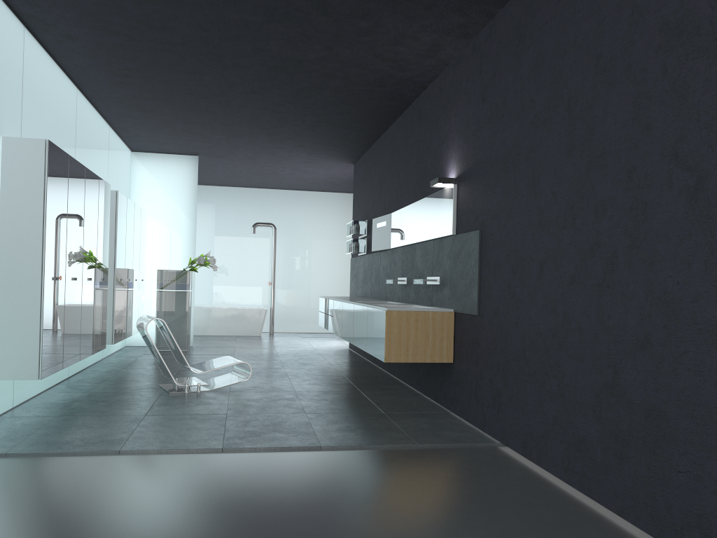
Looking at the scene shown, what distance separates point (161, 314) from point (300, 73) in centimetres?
583

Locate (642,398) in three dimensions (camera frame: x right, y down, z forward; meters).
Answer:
(1.57, 0.64, 3.43)

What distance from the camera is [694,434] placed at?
9.93 feet

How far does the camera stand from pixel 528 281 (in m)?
4.84

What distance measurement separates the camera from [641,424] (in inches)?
135

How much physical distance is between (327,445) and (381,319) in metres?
1.84

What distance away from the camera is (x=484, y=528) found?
11.3 feet

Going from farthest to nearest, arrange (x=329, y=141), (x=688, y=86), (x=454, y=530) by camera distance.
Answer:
(x=329, y=141) > (x=454, y=530) > (x=688, y=86)

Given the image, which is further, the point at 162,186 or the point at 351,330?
the point at 162,186

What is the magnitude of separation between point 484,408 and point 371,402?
1.67 m

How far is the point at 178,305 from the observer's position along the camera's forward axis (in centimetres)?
1142

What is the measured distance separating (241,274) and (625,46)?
43.9 ft

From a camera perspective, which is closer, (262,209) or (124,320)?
(124,320)

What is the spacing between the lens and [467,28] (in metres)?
5.93

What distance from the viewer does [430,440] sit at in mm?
5317

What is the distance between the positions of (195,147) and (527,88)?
7981 mm

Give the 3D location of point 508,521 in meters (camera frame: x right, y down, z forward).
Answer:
(0.86, 1.37, 3.55)

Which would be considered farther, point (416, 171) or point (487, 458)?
point (416, 171)

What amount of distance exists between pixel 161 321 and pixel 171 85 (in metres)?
3.05

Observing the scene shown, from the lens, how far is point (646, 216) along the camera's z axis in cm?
344

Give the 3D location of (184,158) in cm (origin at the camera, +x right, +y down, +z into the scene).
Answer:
(-342, -243, 1220)

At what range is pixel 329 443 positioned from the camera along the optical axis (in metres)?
5.10

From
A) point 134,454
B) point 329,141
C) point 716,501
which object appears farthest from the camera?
point 329,141
